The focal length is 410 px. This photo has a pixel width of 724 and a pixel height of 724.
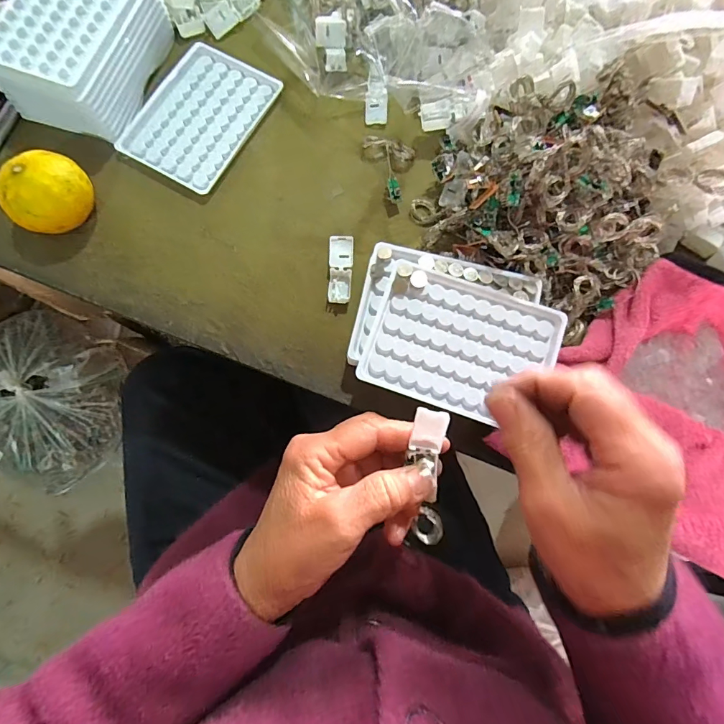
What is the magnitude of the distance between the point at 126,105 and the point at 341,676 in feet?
1.516

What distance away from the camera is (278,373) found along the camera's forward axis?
0.319 metres

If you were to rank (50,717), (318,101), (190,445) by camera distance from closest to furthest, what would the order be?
(50,717)
(318,101)
(190,445)

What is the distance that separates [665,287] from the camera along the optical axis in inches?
12.11

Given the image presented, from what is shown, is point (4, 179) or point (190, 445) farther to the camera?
point (190, 445)

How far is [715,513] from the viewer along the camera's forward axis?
29.7 centimetres

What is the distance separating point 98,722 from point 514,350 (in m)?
0.314

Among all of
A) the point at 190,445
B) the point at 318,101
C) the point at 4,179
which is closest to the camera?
the point at 4,179

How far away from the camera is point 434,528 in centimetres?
27.9

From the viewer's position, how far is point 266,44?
0.372m

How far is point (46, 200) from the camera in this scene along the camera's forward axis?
0.303 meters

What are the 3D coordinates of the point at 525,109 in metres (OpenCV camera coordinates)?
(0.124, -0.191, 0.309)

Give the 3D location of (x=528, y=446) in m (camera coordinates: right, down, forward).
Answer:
(0.084, 0.043, 0.206)

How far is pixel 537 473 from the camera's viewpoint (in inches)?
7.91

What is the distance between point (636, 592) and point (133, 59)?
0.505m

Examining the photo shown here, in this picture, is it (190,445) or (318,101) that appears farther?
(190,445)

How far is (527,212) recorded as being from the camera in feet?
1.024

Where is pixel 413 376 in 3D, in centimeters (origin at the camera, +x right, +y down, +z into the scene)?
(3.6, 1.0, 28.4)

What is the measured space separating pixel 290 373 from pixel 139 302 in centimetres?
13.5

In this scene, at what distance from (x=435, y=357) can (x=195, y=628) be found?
0.212 metres

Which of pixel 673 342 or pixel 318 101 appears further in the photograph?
pixel 318 101

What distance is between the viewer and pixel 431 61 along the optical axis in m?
0.356

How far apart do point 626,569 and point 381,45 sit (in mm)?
423
